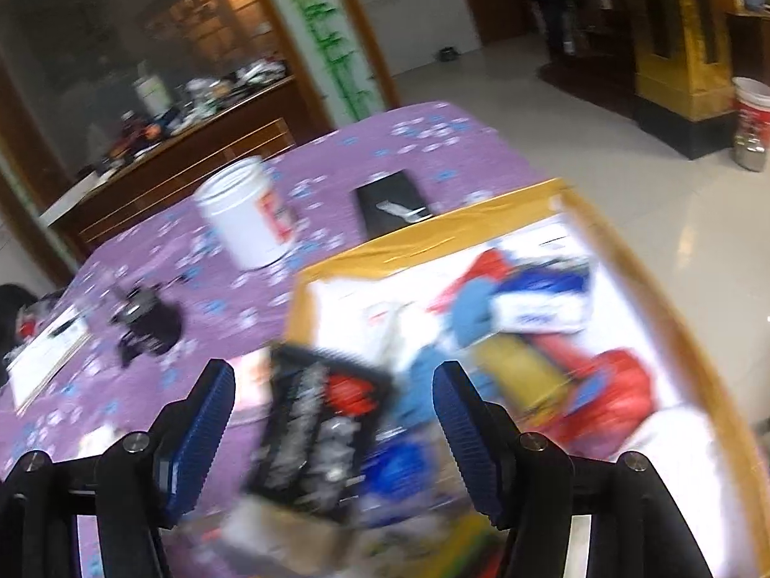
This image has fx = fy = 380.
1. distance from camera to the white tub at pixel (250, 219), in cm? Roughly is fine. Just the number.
40
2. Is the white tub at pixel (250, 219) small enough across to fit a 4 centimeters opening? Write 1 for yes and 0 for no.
0
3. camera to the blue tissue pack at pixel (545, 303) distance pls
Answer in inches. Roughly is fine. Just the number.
7
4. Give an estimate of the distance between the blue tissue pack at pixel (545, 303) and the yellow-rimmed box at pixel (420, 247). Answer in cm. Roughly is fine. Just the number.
13
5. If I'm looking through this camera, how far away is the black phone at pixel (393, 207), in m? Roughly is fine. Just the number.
0.41
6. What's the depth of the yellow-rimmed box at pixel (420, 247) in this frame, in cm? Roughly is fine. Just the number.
30
